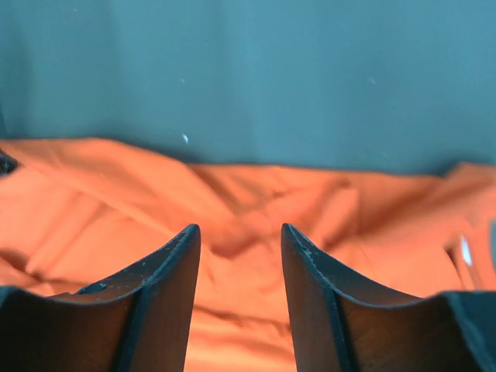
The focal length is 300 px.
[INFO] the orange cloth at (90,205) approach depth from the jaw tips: 10.1cm
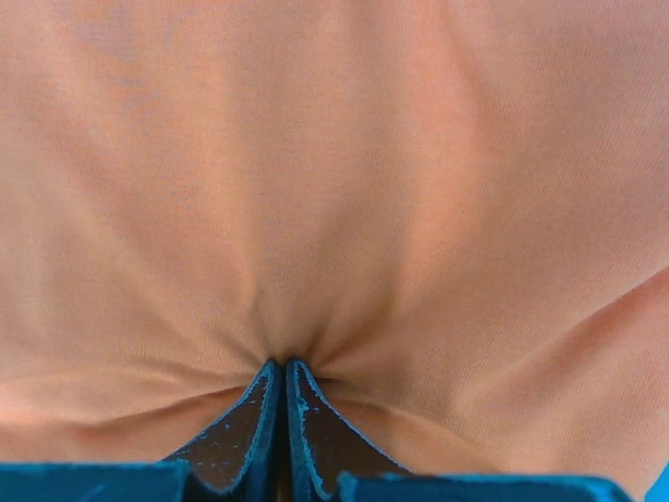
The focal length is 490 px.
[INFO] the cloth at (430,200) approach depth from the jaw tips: 1.8cm
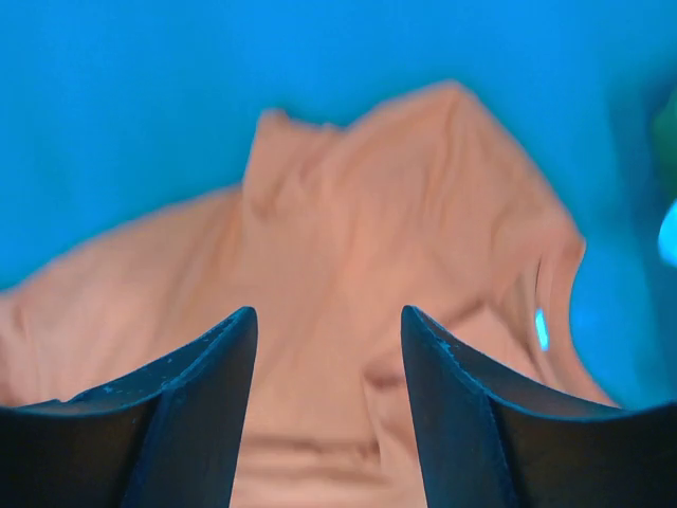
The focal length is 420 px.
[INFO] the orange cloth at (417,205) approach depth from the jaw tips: 16.8cm
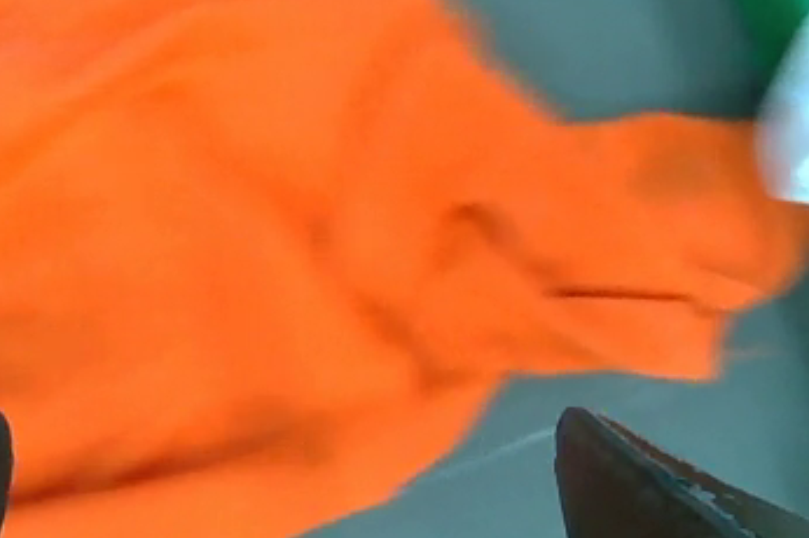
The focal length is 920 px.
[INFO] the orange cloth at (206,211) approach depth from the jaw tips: 13.9cm
